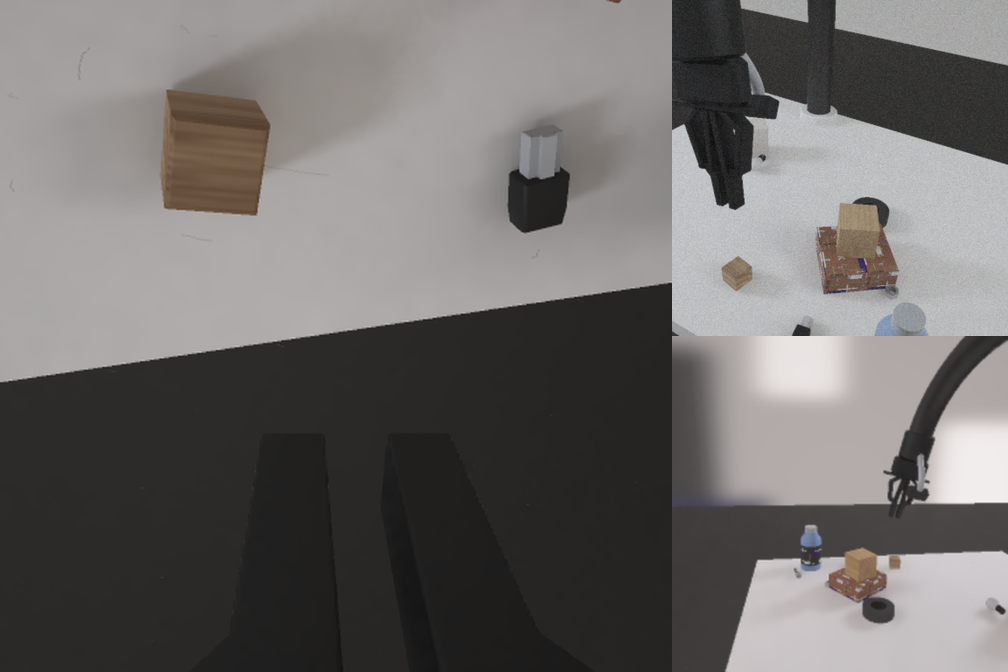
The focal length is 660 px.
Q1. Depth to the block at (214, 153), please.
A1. 0.18 m

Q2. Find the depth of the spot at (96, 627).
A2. 1.69 m

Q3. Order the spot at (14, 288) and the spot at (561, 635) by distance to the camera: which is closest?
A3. the spot at (14, 288)

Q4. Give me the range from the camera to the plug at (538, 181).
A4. 0.23 m

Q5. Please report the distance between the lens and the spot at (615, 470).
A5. 1.88 m

